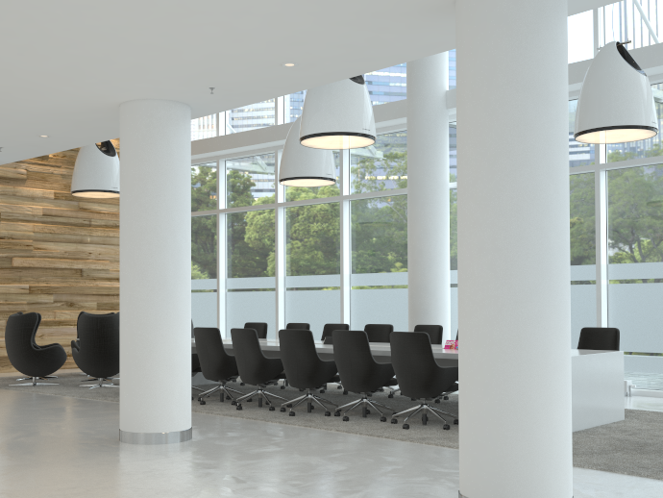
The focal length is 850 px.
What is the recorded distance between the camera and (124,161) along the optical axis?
25.4ft

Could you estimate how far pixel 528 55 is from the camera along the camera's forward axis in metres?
4.95

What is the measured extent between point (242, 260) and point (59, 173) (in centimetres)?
400

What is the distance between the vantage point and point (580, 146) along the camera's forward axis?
12546 millimetres

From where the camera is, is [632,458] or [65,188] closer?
[632,458]

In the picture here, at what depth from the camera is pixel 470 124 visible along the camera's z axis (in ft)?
16.7

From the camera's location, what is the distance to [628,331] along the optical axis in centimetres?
1190

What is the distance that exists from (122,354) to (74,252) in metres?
9.82

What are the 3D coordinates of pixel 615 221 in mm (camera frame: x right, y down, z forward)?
(3965, -376, 12120)

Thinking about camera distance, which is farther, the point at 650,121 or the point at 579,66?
the point at 579,66

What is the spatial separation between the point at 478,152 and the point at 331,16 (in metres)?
1.39

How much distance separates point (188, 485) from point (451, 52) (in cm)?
1011

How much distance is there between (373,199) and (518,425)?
10.4 meters

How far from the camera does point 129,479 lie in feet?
19.6

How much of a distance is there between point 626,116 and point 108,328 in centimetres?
766

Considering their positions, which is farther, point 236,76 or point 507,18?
point 236,76

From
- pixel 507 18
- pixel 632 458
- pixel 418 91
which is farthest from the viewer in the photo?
pixel 418 91

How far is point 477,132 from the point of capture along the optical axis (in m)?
5.03

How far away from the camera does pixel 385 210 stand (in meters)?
14.9

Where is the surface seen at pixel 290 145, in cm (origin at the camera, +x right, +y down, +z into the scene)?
(-61, -153, 1271)

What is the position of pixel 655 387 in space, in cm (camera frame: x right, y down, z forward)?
(437, 188, 1160)

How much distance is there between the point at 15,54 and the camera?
628 cm

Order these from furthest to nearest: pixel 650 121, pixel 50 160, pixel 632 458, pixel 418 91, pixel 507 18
pixel 50 160, pixel 418 91, pixel 650 121, pixel 632 458, pixel 507 18
